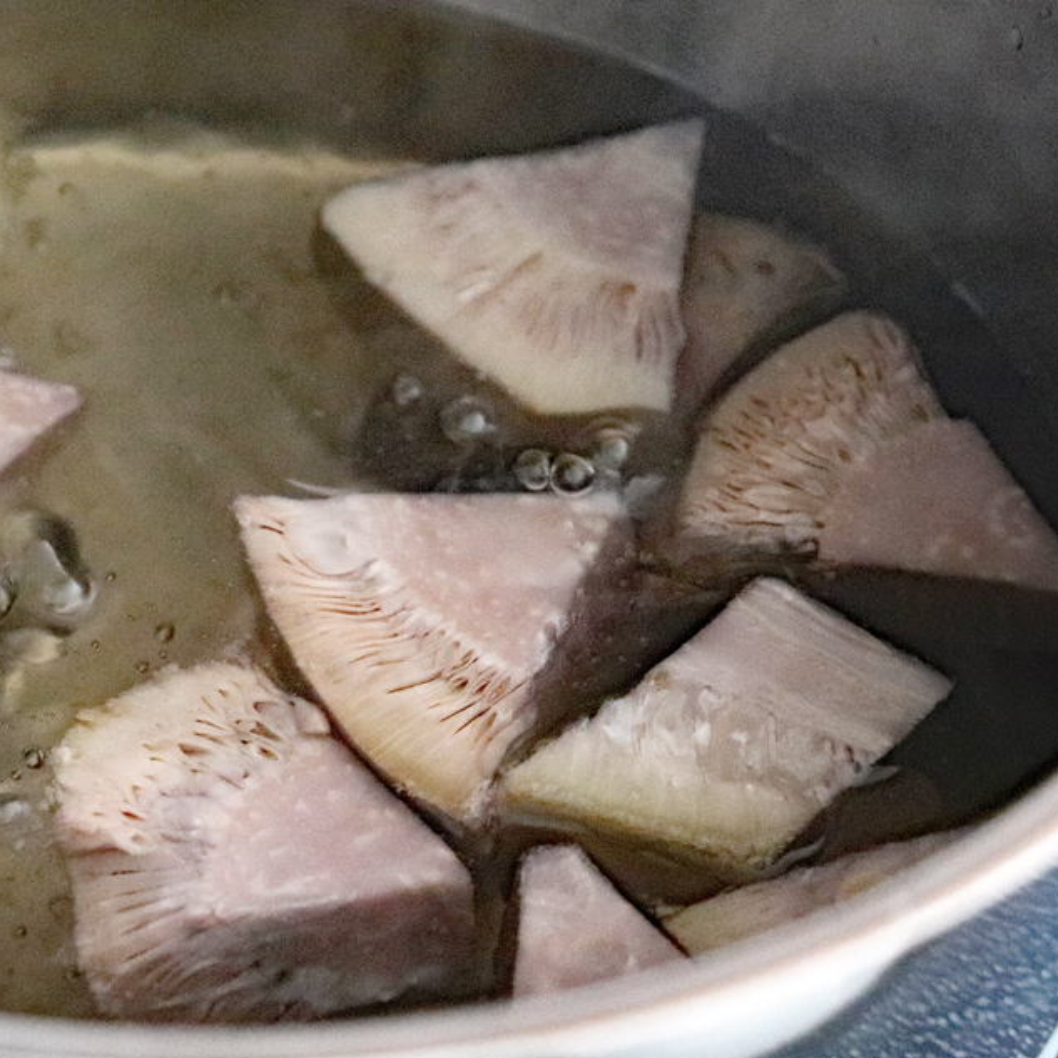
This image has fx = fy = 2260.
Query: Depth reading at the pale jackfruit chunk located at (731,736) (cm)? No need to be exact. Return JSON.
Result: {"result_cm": 28}
